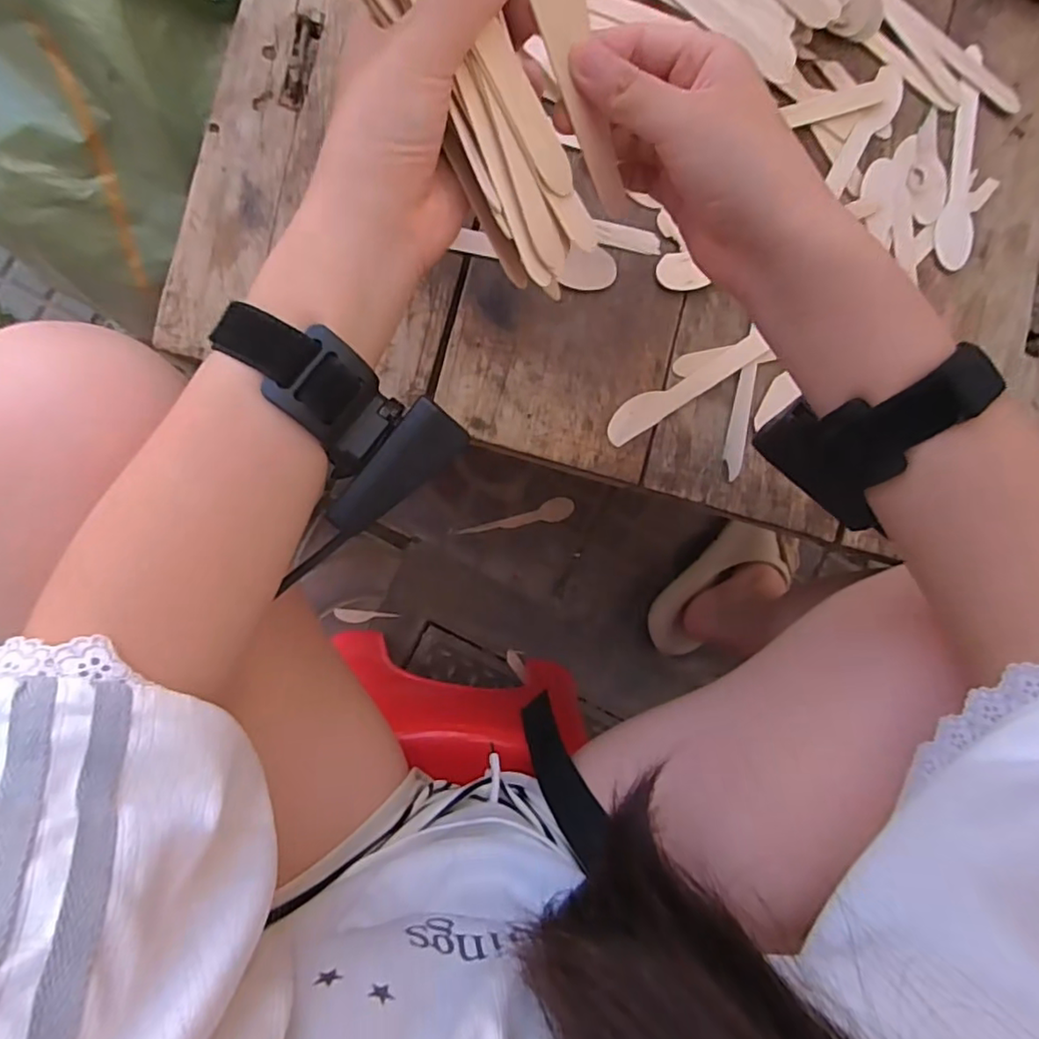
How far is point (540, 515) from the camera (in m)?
0.758
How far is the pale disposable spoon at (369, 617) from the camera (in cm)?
74.0
